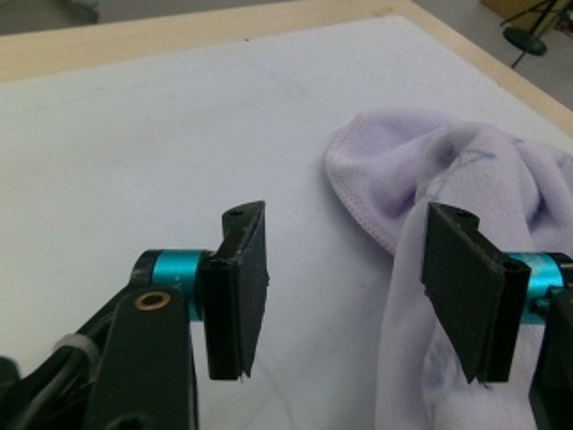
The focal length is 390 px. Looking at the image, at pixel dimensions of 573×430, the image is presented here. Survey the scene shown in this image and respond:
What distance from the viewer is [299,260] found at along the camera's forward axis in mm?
179

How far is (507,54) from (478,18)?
0.382 metres

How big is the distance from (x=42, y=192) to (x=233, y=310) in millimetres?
139

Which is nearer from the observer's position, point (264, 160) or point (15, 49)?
point (264, 160)

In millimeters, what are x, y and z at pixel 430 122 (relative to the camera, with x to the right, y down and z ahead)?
(91, -58, 241)

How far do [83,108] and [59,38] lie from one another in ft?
0.295

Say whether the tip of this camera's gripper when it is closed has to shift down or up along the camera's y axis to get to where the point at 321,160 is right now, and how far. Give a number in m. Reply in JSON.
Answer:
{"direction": "up", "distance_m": 0.039}

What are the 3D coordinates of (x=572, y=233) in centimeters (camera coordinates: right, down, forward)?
(12.7, 0.8, 16.5)

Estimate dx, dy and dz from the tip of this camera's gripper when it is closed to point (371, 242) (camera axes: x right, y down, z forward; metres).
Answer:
(0.027, 0.007, 0.083)

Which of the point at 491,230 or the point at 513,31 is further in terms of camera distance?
the point at 513,31

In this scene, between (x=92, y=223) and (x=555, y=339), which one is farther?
(x=92, y=223)

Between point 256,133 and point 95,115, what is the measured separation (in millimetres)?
84

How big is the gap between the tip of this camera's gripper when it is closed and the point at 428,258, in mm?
25

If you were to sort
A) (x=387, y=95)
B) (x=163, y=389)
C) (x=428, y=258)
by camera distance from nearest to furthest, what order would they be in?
(x=163, y=389)
(x=428, y=258)
(x=387, y=95)

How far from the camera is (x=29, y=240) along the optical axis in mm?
157

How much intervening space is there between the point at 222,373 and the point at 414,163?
0.158 m

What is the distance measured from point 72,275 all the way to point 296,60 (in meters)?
0.210

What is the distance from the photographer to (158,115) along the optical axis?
0.711 feet

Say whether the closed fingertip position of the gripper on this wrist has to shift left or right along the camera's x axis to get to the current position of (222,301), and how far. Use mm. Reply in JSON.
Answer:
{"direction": "left", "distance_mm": 28}

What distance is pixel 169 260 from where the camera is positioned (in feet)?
0.262

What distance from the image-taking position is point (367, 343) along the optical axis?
0.531 ft

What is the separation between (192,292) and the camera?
0.250ft

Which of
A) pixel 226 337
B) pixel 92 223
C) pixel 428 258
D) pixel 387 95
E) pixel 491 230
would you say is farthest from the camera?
pixel 387 95

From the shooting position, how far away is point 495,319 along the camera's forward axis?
69mm

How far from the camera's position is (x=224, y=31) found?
0.978ft

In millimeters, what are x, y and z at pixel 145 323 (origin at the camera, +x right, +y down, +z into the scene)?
(-22, 17, 63)

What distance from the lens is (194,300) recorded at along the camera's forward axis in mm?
76
